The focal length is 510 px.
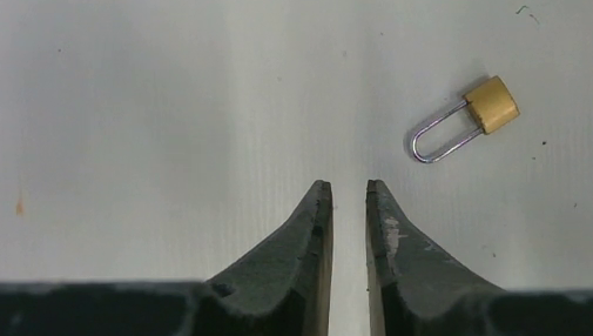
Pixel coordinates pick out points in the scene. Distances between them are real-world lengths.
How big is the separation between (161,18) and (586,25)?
0.278m

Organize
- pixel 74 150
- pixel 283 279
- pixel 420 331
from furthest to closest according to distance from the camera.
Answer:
pixel 74 150 → pixel 283 279 → pixel 420 331

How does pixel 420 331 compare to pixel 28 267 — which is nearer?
pixel 420 331

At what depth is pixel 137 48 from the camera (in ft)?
1.010

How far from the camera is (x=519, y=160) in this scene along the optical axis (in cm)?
32.3

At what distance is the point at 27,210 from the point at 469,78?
0.911 ft

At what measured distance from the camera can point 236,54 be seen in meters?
0.311

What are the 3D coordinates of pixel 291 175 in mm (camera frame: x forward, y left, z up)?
(317, 2, -4)

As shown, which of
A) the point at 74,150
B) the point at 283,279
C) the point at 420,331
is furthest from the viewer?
the point at 74,150

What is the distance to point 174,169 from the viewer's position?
31.4 centimetres

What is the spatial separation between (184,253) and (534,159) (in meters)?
0.231

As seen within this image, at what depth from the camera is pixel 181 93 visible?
12.24 inches

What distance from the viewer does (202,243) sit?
31.7cm

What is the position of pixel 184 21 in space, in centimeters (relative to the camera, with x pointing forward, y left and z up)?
(30.8, 6.6, 8.8)

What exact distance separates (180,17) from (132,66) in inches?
1.60

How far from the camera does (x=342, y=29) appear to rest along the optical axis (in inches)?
12.30

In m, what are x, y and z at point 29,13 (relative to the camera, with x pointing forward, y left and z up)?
(0.304, 0.153, 0.090)

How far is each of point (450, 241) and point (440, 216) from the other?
1.7 cm

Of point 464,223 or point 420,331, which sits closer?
point 420,331

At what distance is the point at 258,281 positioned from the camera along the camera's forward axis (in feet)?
0.270

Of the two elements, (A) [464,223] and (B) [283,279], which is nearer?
(B) [283,279]

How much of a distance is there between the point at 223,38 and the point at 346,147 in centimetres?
10.1

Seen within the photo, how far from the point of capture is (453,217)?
323mm
